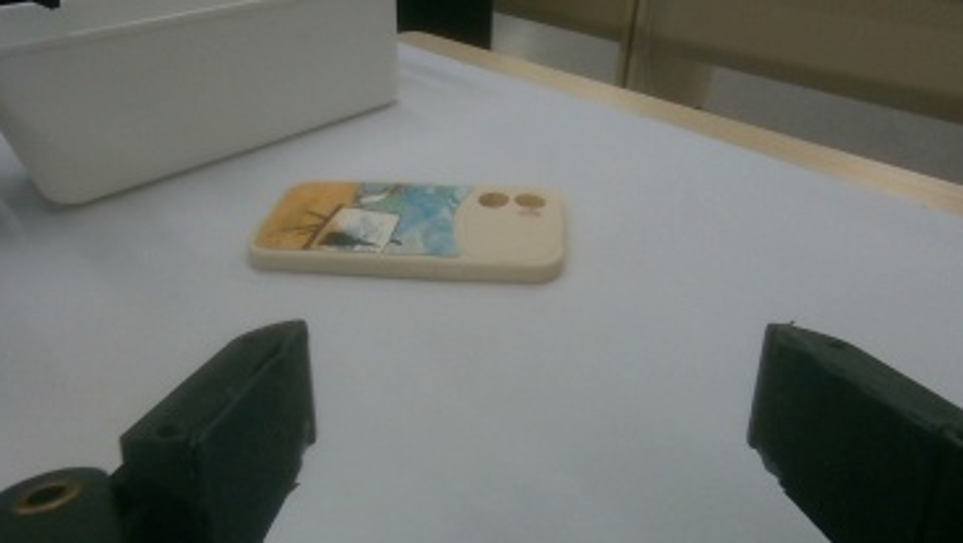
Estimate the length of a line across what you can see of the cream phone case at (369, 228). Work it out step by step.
Actual size ≈ 16.4 cm
Endpoints: (262, 225), (562, 235)
Size in the image = √((562 - 262)² + (235 - 225)²) = 300 px
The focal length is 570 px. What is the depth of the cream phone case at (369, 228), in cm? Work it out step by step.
Distance from the camera = focal length · actual size / size in the image = 570 · 16.4 / 300 = 31.2 cm
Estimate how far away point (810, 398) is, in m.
0.085
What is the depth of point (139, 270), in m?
0.300
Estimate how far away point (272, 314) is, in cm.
27.4
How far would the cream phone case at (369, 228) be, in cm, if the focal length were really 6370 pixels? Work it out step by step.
Distance from the camera = focal length · actual size / size in the image = 6370 · 16.4 / 300 = 348.2 cm
